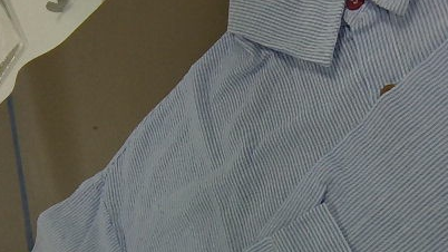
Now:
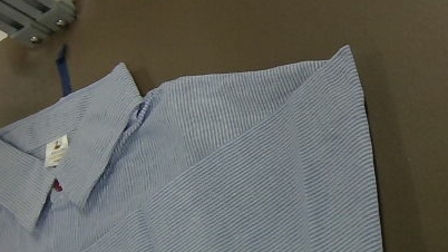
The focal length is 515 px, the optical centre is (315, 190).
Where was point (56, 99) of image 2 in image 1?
out of view
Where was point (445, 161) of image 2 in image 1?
out of view
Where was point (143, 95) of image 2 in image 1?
out of view
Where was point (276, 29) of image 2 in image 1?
out of view
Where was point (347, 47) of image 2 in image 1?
out of view
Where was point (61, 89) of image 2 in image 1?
out of view
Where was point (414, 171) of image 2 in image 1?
out of view
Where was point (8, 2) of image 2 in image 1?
out of view
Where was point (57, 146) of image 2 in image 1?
out of view
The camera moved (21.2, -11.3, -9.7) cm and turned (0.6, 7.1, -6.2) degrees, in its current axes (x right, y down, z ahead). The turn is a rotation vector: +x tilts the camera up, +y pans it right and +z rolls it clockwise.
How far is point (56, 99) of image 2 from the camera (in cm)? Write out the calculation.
Match in image 1: out of view, so can't triangulate
Depth by eye ≈ 46.4 cm
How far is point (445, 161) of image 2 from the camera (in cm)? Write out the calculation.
Match in image 1: out of view, so can't triangulate
Depth by eye ≈ 31.0 cm
